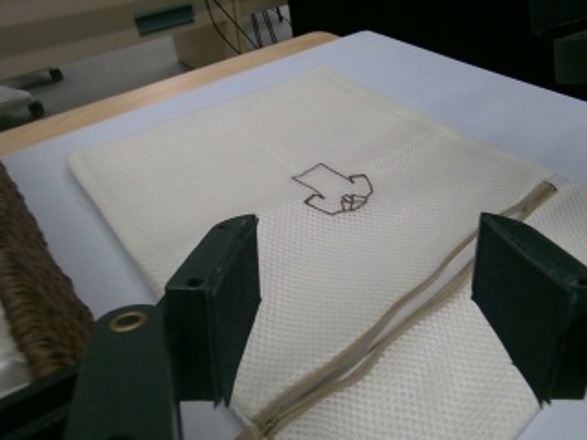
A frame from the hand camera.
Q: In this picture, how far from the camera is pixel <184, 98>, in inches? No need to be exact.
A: 18 inches
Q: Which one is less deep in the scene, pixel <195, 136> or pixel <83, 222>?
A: pixel <83, 222>
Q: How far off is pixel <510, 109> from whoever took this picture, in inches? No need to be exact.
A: 16 inches
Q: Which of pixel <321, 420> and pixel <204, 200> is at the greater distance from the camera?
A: pixel <204, 200>
